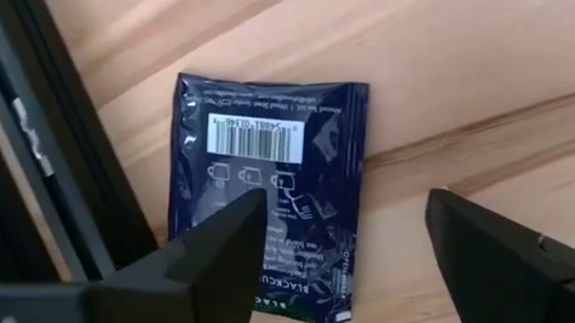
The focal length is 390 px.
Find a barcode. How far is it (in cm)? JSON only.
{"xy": [246, 137], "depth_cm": 11.5}
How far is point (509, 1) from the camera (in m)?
0.10
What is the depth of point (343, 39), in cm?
10.9
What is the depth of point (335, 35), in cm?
10.9
